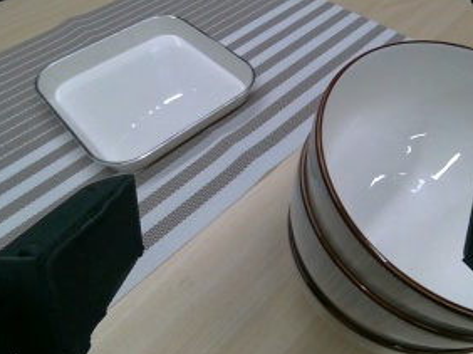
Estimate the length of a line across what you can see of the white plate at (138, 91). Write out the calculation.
Actual size ≈ 14.8 cm
Opposite edges: (73, 131), (212, 40)
Apparent size = sqrt((212 - 73)^2 + (131 - 40)^2) = 166 px
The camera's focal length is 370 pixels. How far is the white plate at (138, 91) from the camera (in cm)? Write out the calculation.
Distance = focal length * actual size / apparent size = 370 * 14.8 / 166 = 33.0 cm
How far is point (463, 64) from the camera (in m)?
0.161
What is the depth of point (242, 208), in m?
0.255
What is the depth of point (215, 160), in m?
0.280
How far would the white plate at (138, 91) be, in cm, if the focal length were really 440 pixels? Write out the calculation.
Distance = focal length * actual size / apparent size = 440 * 14.8 / 166 = 39.2 cm
